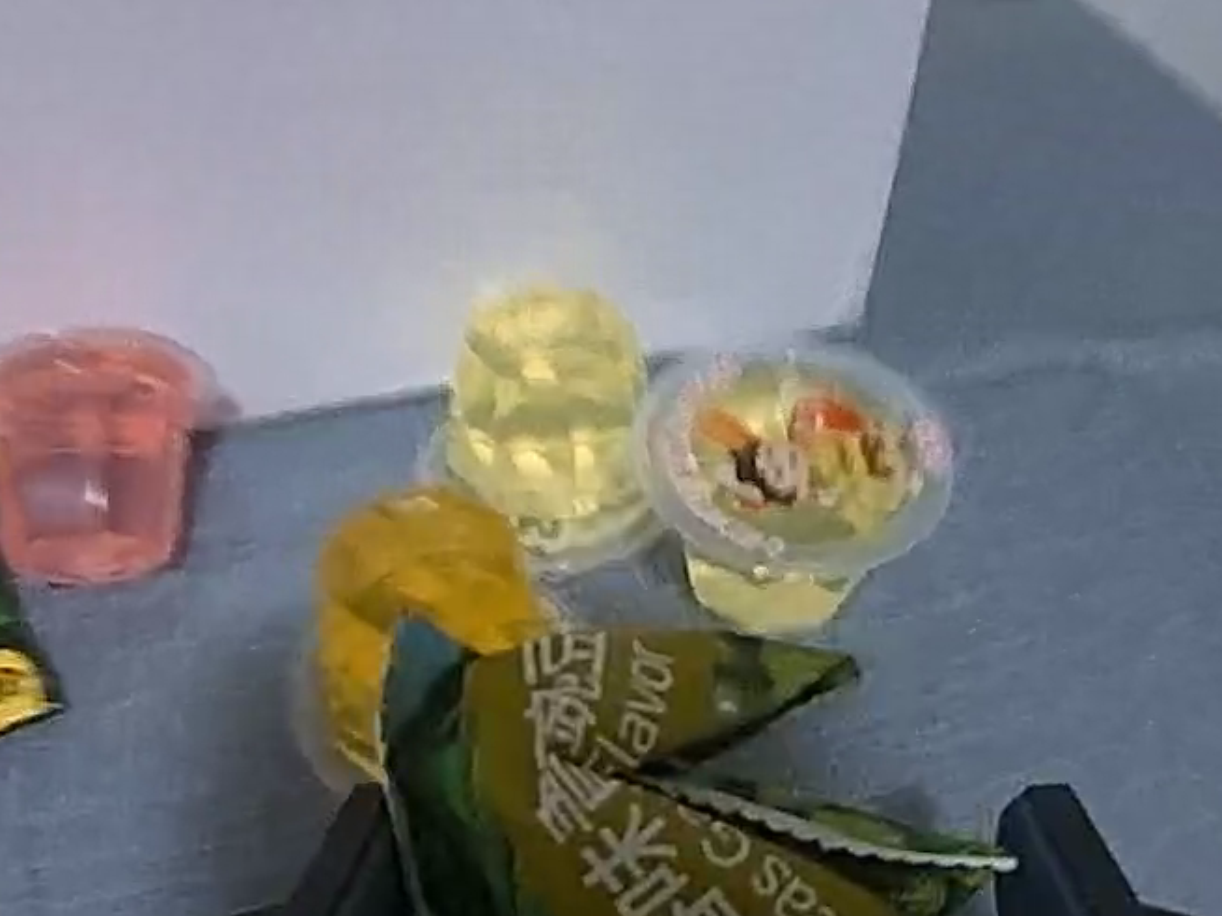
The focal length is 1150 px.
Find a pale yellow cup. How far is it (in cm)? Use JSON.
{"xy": [543, 413], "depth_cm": 17.7}
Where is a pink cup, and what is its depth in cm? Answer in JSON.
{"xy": [86, 459], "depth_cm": 16.7}
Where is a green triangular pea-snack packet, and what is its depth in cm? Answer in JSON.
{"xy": [665, 860], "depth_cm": 10.2}
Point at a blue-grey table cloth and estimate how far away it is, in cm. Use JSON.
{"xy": [1206, 637], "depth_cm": 19.0}
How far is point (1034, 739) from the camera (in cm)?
17.4
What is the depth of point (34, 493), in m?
0.163
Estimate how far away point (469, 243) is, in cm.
18.7
